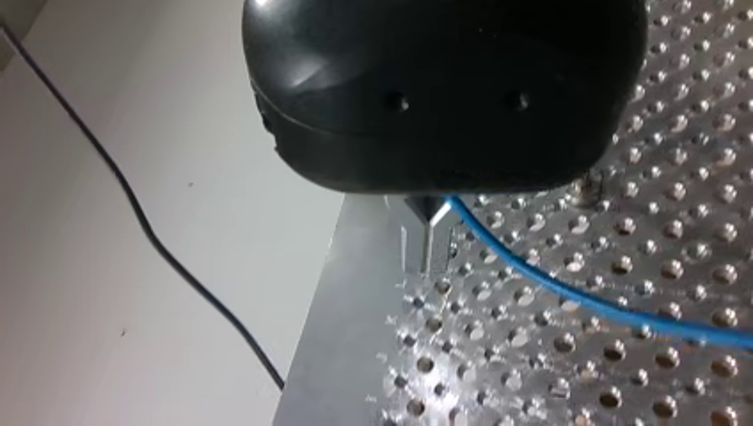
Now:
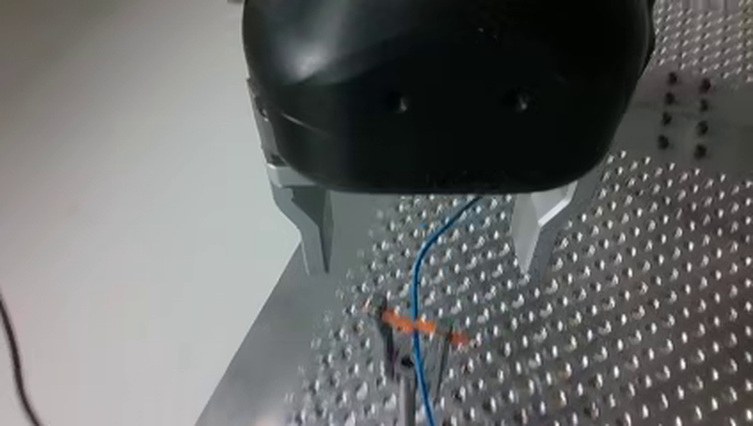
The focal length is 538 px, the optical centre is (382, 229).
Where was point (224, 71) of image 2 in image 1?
out of view
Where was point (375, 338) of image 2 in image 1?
hidden
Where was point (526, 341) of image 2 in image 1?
[708, 46]
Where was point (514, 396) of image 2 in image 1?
[709, 108]
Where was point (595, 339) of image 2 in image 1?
out of view
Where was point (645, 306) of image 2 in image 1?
out of view
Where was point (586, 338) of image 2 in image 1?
out of view
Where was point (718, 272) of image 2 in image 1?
out of view
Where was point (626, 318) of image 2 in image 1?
out of view
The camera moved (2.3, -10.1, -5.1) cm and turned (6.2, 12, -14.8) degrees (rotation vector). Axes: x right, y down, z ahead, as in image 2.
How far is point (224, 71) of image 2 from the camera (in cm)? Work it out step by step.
Same point in image 1: out of view, so can't triangulate
Depth by eye ≈ 60.0 cm
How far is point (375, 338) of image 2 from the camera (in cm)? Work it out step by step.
Same point in image 1: hidden, so can't triangulate
Depth by eye ≈ 37.5 cm
